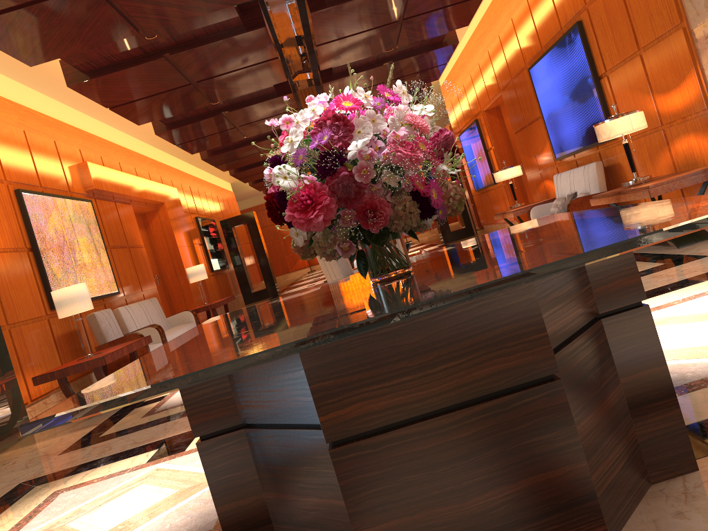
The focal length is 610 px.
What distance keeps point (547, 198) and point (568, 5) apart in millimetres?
3610

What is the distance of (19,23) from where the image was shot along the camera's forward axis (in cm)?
481

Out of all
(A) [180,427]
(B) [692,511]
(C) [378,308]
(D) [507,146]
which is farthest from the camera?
(D) [507,146]

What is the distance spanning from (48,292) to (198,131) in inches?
148

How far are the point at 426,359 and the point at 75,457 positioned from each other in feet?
12.8

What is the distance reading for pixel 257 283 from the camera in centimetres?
2154

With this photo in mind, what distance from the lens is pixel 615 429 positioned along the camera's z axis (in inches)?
64.0

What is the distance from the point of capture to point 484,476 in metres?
1.30

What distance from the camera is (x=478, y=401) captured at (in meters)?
1.31

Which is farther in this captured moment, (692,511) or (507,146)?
(507,146)

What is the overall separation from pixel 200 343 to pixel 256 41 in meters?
5.64

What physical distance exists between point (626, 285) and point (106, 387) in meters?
1.36

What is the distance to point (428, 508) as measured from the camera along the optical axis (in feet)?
4.27

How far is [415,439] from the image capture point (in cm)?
130

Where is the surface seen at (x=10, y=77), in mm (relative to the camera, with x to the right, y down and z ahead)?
(-4418, -2109, 7885)

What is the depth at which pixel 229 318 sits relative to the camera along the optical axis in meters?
2.34

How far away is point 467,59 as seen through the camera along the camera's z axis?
41.2 feet

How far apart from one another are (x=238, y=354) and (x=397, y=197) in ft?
2.33

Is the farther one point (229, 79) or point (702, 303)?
point (229, 79)

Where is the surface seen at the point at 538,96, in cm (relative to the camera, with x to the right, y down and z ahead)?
(275, -215, 911)

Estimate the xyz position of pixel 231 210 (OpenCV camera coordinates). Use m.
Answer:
(-4.16, -1.04, 20.86)

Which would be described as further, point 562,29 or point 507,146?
point 507,146

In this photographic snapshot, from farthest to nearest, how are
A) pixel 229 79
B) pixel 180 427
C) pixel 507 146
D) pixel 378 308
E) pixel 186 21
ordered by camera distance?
pixel 507 146
pixel 229 79
pixel 186 21
pixel 180 427
pixel 378 308
